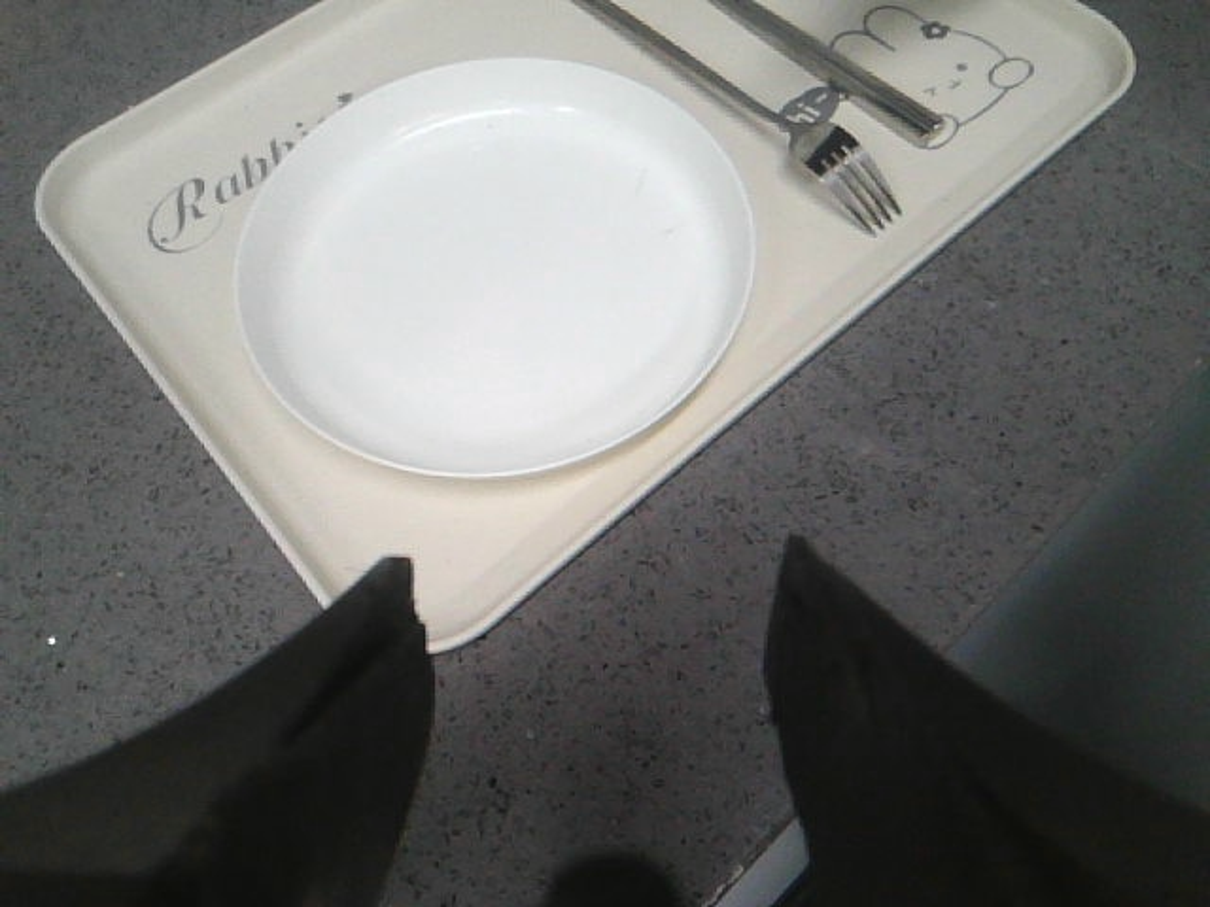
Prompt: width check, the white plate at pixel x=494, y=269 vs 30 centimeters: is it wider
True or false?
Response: false

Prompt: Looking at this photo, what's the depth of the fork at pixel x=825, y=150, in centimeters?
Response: approximately 34.7 centimeters

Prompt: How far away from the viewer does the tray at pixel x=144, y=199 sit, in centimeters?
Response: approximately 37.3 centimeters

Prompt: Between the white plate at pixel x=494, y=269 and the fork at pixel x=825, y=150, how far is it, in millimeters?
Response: approximately 131 millimeters

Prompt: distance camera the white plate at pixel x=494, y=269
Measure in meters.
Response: approximately 0.346 meters

